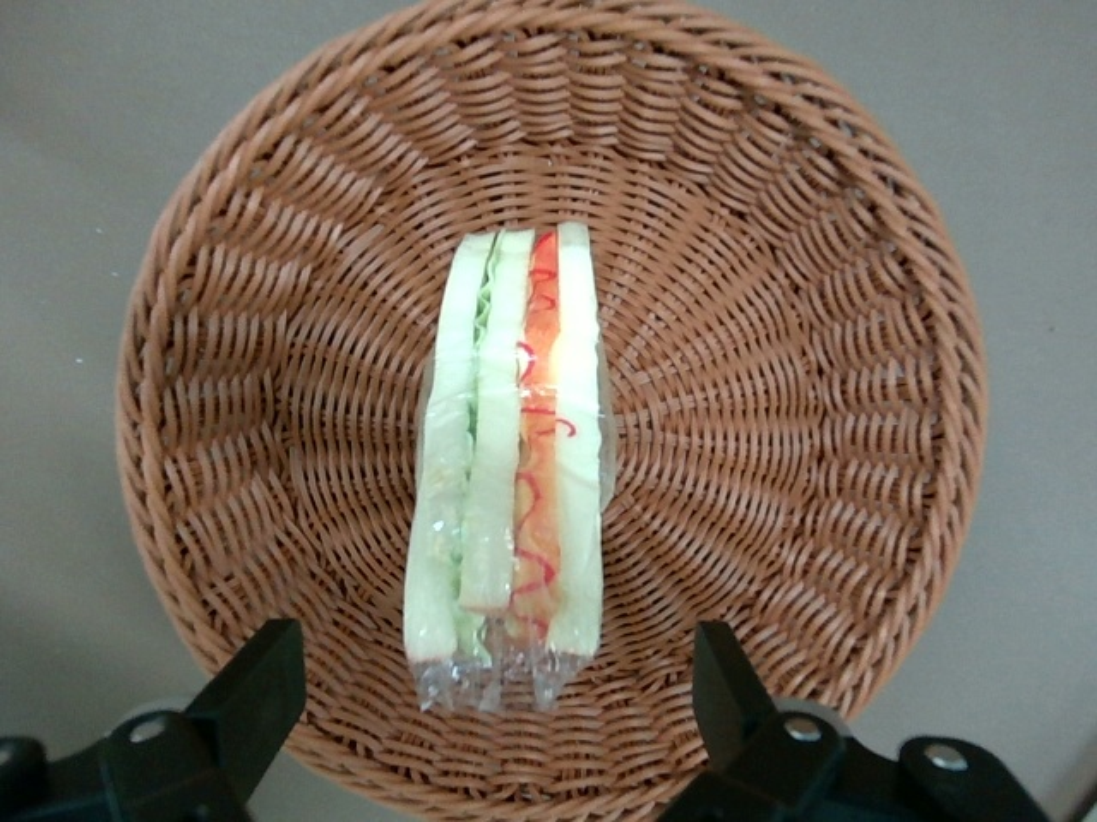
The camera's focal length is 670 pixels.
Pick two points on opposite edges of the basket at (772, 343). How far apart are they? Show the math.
True size ≈ 29.0 cm
Edges: (117, 411), (984, 411)
Size in pixels = 984 - 117 = 867 px
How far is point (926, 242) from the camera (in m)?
0.21
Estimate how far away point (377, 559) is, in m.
0.27
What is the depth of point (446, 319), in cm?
21.0
